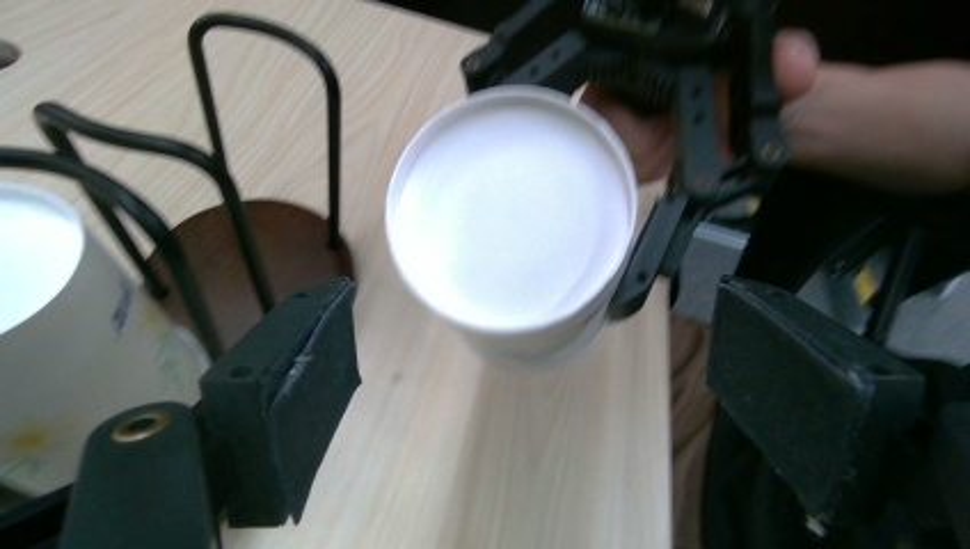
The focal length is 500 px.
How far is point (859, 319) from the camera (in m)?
1.238
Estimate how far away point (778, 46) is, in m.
0.176
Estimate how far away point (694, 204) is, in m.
0.151
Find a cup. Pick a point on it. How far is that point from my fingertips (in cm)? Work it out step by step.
Where the fingertips would meet: pixel (527, 307), depth ≈ 11.4 cm
Cup: pixel (511, 220), depth ≈ 10.7 cm
Forward = object depth - fingertip depth = 10.7 - 11.4 = -0.7 cm
Right of the fingertips ≈ -0.4 cm
Down from the fingertips ≈ -1.9 cm
Distance = sqrt(forward^2 + right^2 + down^2) = sqrt((-0.7)^2 + (-0.4)^2 + (-1.9)^2) = 2.1 cm
